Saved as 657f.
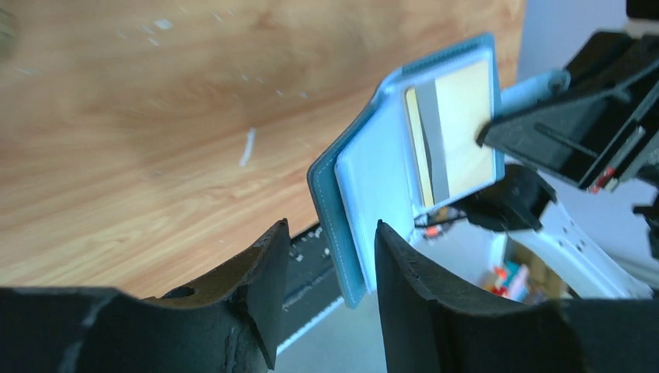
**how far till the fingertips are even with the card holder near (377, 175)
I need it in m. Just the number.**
0.037

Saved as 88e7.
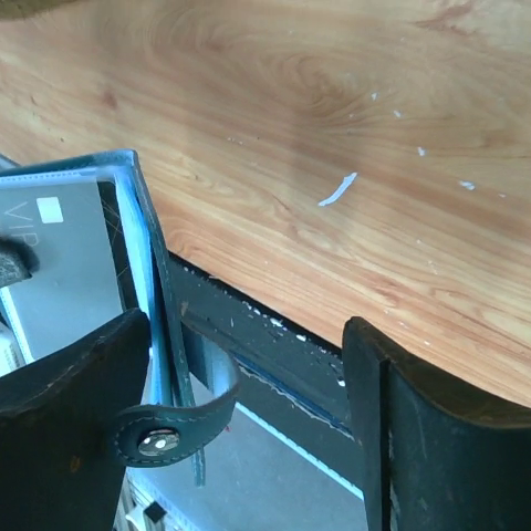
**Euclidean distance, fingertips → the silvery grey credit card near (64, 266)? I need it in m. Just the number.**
0.093

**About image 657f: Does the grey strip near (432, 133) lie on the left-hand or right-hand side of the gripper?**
right

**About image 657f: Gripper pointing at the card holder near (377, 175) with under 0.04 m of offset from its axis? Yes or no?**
Yes

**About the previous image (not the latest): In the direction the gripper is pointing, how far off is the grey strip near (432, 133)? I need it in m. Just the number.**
0.078

